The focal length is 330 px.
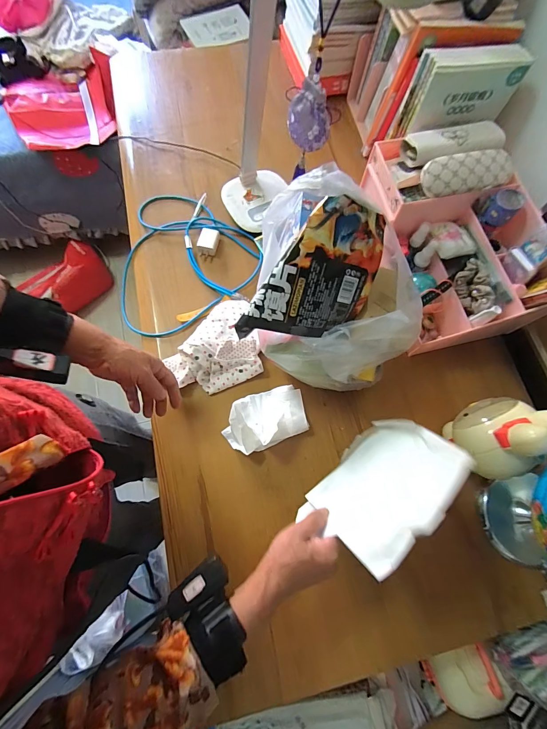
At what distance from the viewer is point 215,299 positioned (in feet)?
2.151

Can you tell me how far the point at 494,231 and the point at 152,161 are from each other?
743mm

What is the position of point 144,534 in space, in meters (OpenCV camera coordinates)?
(-0.225, 0.298, 0.573)

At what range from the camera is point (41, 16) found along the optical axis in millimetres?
1099

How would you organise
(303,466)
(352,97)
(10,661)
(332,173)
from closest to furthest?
(10,661)
(332,173)
(303,466)
(352,97)

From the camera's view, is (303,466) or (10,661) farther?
(303,466)

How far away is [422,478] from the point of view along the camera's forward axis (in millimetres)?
366

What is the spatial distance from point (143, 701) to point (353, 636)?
1.021 feet

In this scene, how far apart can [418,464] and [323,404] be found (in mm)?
231

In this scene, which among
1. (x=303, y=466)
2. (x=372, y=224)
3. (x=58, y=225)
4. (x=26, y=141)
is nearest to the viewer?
(x=372, y=224)

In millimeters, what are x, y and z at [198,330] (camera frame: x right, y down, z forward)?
(-133, -60, 583)

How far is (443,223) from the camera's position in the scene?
23.68 inches

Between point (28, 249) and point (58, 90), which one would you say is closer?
point (58, 90)

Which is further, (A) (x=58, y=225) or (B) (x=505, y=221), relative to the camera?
(A) (x=58, y=225)

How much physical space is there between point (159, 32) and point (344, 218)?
1.304 m

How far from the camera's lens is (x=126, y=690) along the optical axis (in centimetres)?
29.7

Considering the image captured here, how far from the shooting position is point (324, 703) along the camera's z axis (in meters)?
0.563

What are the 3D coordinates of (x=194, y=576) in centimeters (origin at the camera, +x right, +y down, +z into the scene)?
(-8.8, 23.6, 36.5)

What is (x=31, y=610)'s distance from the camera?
236mm

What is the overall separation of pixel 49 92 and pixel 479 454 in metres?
1.574

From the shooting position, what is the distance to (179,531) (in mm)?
524

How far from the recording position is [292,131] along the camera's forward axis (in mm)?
464

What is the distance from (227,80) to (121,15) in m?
0.739
